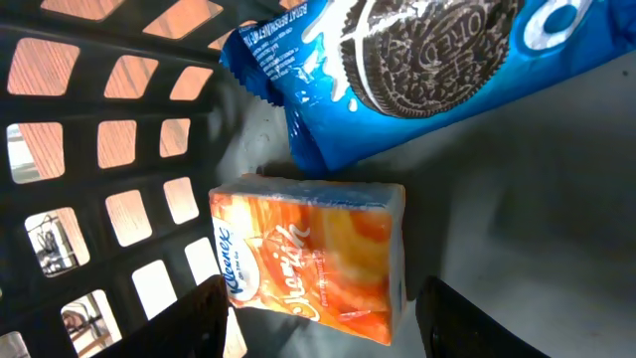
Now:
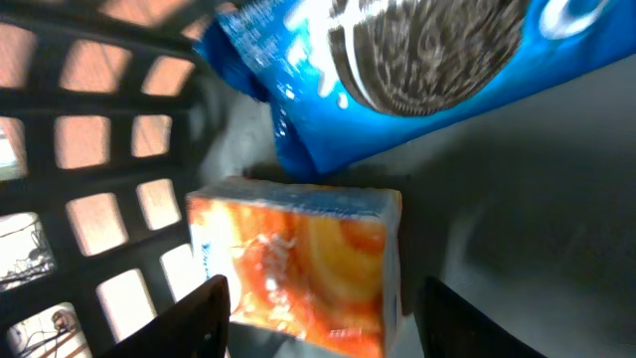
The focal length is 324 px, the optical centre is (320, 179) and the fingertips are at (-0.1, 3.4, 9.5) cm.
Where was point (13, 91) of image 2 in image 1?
[55, 99]
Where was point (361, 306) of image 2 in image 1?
[369, 289]
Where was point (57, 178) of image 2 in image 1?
[89, 177]
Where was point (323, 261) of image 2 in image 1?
[335, 249]
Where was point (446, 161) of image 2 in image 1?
[445, 158]
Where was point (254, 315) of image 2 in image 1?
[271, 300]
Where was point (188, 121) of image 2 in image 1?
[206, 124]
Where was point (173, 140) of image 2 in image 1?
[191, 142]
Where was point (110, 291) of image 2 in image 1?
[139, 280]
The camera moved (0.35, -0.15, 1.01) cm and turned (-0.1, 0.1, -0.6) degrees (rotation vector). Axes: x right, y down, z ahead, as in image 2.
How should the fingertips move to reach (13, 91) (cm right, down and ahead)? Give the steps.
Same point in image 1: (55, 99)
Lens distortion: small
With the camera's turn undone = (55, 99) rotated by (0.1, -0.1, 0.6) degrees = (55, 96)
Disparity in x = 55 - 13 = 42 px
Pixels from centre = 55 - 320 = -265 px
Depth = (focal length * move right - pixels from centre * move ahead) / disparity = (324 * 0.35 - (-265) * 1.01) / 42 = (113.4 - (-267.65)) / 42 = 381.05 / 42 = 9.1 cm
Right of the camera = (x - centre x) * depth / focal length = (13 - 320) * 9.1 / 324 = -8.6 cm
Down from the camera = (y - centre y) * depth / focal length = (91 - 179) * 9.1 / 324 = -2.5 cm
From the fingertips = (right, down, depth) - fingertips = (-8.6, -2.5, 9.1) - (-0.1, 3.4, 9.5) = (-8.5, -5.9, -0.4) cm
Between the fingers? no
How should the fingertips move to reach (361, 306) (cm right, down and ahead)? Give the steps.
Same point in image 1: (369, 289)
Lens distortion: small
With the camera's turn undone = (369, 289) rotated by (0.1, -0.1, 0.6) degrees = (367, 289)
Disparity in y = 289 - 306 = -17 px
Pixels from centre = 289 - 179 = 110 px
Depth = (focal length * move down - pixels from centre * move ahead) / disparity = (324 * (-0.15) - 110 * 1.01) / (-17) = (-48.6 - 111.1) / (-17) = -159.7 / (-17) = 9.4 cm
Right of the camera = (x - centre x) * depth / focal length = (361 - 320) * 9.4 / 324 = 1.2 cm
Down from the camera = (y - centre y) * depth / focal length = (306 - 179) * 9.4 / 324 = 3.7 cm
From the fingertips = (right, down, depth) - fingertips = (1.2, 3.7, 9.4) - (-0.1, 3.4, 9.5) = (1.3, 0.3, -0.1) cm
Between the fingers? yes
